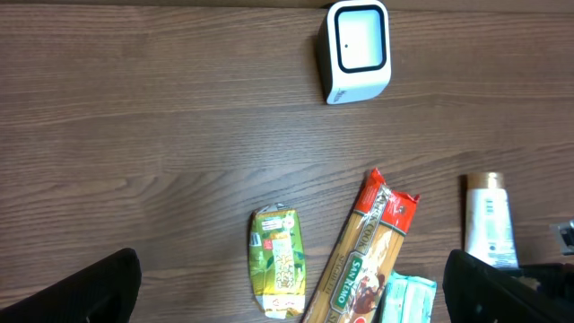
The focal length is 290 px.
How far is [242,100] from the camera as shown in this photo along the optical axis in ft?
1.417

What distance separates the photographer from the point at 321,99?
0.453 metres

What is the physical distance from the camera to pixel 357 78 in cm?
39.9

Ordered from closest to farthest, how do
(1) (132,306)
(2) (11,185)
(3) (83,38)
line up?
(1) (132,306), (2) (11,185), (3) (83,38)

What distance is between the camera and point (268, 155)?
426 millimetres

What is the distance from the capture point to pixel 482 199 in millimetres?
441

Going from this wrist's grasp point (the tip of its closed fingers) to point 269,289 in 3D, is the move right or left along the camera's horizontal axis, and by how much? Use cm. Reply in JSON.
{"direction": "left", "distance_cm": 2.3}

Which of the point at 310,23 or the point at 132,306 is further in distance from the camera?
the point at 310,23

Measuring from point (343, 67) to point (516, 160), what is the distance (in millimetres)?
357

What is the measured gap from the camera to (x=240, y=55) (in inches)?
17.39

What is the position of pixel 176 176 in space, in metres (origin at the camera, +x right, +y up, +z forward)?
(-0.155, -0.019, 0.401)

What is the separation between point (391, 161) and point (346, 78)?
15.2cm

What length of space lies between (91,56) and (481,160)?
0.622 m

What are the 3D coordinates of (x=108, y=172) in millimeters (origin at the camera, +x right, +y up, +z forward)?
(-241, -13, 387)

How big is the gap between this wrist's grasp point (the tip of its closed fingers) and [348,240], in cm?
33.2

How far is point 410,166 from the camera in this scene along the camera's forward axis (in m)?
0.462

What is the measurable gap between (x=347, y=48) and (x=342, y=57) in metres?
0.015

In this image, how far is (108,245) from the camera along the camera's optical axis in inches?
14.72

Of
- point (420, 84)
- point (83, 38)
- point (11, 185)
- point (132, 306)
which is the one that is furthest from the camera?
point (420, 84)

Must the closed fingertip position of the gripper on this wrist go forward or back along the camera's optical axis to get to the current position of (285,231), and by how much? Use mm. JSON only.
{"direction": "forward", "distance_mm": 280}

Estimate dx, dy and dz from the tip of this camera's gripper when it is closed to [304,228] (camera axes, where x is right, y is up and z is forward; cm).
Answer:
(2.4, -6.1, 32.5)

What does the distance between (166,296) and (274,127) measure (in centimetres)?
27.1

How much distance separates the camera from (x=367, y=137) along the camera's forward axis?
0.457 metres

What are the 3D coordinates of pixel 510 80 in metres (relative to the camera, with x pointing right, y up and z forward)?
(0.401, 0.149, 0.520)

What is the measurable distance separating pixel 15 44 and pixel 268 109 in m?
0.352

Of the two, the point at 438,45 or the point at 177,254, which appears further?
the point at 438,45

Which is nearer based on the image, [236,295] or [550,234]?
[236,295]
